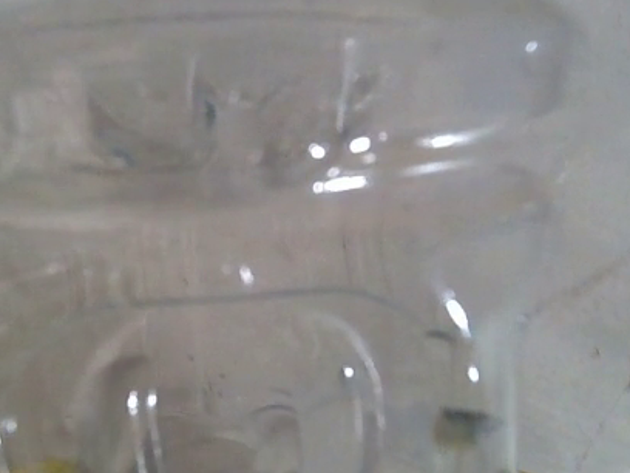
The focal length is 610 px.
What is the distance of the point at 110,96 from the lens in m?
0.213

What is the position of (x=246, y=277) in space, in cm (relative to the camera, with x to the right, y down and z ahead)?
(-2.3, 1.4, 20.3)

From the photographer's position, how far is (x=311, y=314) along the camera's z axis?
0.654ft

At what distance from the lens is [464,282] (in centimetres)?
19.3

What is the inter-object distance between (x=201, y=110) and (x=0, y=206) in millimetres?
87

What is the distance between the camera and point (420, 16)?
0.643 feet

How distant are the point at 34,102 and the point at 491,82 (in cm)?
16.0

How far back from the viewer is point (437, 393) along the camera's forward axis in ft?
0.631

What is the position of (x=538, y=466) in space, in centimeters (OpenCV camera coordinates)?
(6.6, 6.8, 18.3)

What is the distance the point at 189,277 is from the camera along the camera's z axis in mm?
206

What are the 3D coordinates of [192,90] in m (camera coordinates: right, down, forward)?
(-0.042, -0.050, 0.208)

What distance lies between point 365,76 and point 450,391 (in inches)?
4.07

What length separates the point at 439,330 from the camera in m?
0.193

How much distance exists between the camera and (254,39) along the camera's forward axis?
0.673 ft

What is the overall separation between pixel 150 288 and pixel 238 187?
47 millimetres

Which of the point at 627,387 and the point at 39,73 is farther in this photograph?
the point at 39,73

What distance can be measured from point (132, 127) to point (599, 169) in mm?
151

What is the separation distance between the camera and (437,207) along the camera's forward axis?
0.195 metres

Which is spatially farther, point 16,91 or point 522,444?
point 16,91

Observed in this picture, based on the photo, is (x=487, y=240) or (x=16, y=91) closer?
(x=487, y=240)

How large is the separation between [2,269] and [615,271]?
0.209 m
